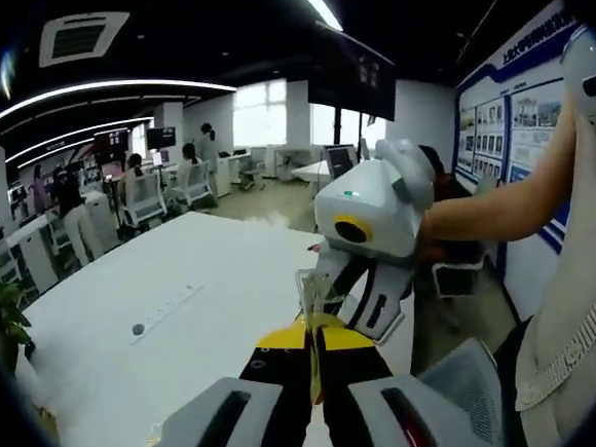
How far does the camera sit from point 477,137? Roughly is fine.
Maybe 2.2 meters.
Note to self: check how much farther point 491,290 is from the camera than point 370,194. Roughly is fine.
I'd say 1.3 meters.
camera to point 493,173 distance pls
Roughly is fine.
Maybe 1.8 meters.
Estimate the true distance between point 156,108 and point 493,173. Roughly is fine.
Roughly 8.0 meters.
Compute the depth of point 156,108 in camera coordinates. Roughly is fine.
About 4.9 meters from the camera.
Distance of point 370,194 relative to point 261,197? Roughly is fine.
Just about 4.2 meters.
